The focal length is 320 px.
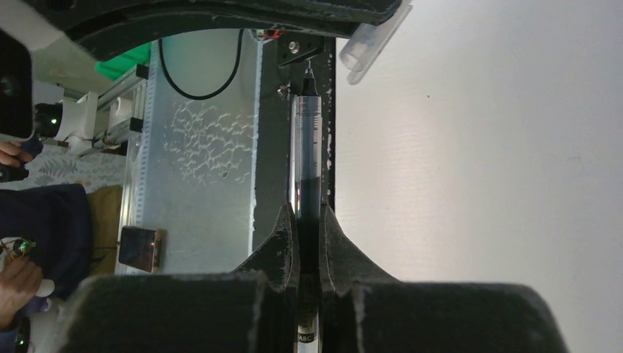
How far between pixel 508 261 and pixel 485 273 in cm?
1.8

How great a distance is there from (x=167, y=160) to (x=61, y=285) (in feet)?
1.907

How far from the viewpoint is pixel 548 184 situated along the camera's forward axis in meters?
0.217

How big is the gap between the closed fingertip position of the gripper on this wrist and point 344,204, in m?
0.176

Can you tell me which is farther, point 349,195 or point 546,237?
point 349,195

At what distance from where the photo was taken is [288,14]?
0.120m

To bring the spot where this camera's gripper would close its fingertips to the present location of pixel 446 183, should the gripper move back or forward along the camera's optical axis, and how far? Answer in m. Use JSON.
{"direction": "forward", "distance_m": 0.112}

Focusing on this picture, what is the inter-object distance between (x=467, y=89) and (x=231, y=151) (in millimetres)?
315

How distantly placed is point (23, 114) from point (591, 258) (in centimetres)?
31.2

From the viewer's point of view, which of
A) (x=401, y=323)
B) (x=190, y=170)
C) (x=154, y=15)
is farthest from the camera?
(x=190, y=170)

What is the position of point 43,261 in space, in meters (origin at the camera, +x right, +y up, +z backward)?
(-0.707, -0.222, -0.818)

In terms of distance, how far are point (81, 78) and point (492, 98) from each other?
226.1cm

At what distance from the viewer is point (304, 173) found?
0.114m

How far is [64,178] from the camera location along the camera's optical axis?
61.90 inches

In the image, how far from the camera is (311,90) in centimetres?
11.2

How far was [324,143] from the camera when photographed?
13.74 inches

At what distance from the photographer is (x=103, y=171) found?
1704 millimetres

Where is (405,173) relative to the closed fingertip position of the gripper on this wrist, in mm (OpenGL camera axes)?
(84, 19, -135)

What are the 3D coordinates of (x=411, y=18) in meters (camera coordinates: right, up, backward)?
(0.094, 0.151, -0.302)

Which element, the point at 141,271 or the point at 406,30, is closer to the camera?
the point at 406,30

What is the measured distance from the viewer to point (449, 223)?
0.256m

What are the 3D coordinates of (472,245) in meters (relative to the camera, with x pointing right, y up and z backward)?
(0.122, -0.053, -0.242)

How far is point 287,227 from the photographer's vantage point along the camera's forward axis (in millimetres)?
112

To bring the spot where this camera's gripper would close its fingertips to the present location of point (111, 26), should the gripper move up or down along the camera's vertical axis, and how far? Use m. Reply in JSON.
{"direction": "up", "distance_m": 0.072}

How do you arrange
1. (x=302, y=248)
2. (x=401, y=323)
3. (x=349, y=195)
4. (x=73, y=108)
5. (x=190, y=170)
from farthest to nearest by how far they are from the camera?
(x=73, y=108) > (x=190, y=170) > (x=349, y=195) > (x=302, y=248) > (x=401, y=323)

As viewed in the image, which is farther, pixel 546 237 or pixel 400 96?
pixel 400 96

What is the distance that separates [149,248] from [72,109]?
523 millimetres
